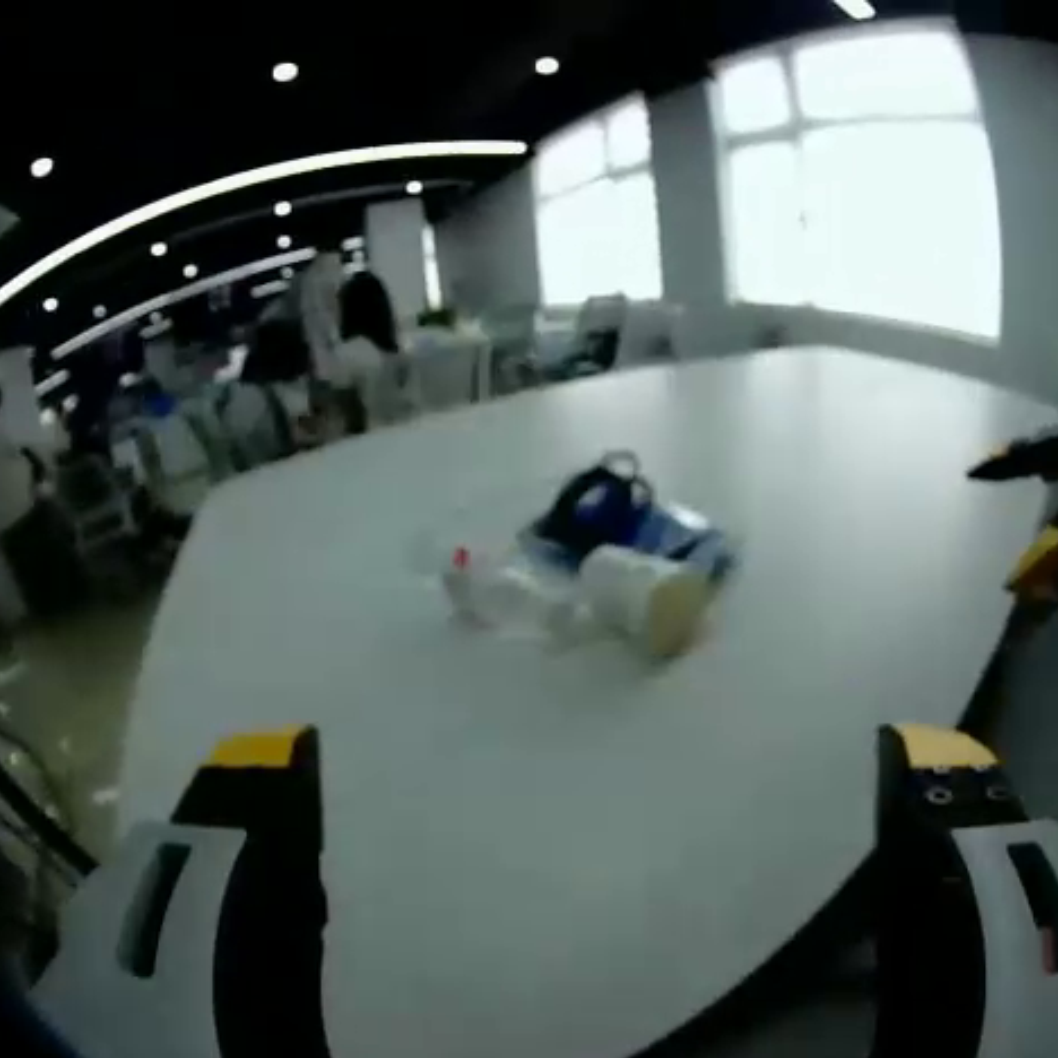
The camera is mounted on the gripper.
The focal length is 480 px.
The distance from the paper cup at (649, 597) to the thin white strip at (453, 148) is 16.2 feet.
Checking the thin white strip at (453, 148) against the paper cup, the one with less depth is the paper cup.
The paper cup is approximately 0.2 feet in width.
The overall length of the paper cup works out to 0.3 feet.
